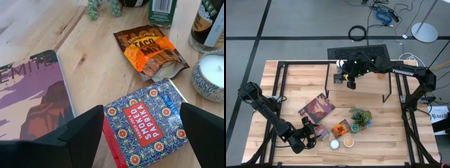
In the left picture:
the picture book at pixel column 15, row 102 lateral displacement from the gripper axis = Left: 15.4 cm.
jaw tip to the smoked paprika tin at pixel column 147, row 122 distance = 2.9 cm.
remaining gripper advance to the picture book at pixel column 15, row 102 = 7.5 cm.
